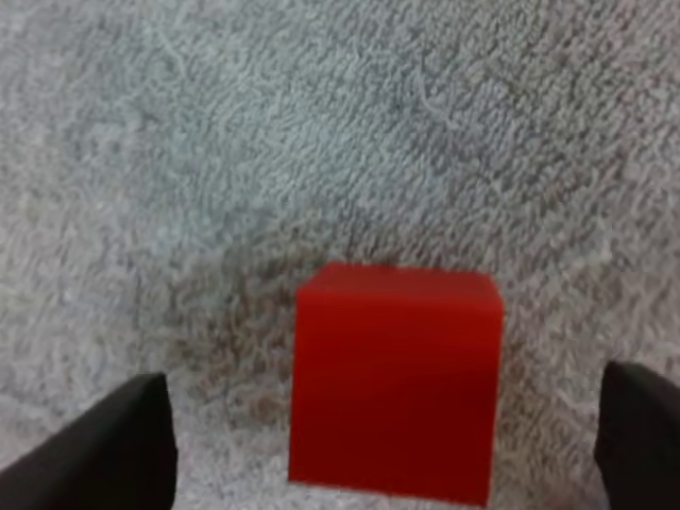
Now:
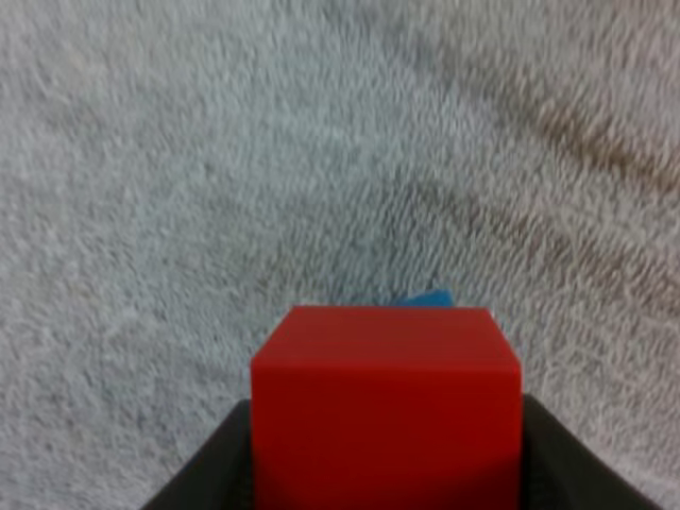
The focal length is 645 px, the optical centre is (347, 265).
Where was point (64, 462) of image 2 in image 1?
out of view
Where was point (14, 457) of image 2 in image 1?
out of view
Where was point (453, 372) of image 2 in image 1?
on the gripper
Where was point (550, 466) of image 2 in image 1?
on the gripper
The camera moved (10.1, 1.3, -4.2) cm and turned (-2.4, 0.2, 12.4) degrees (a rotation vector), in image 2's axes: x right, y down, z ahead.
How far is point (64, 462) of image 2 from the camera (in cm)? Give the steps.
In image 1: out of view, so can't triangulate
Depth by eye ≈ 20.4 cm
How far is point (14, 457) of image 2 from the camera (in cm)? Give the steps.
In image 1: out of view, so can't triangulate
Depth by eye ≈ 20.5 cm
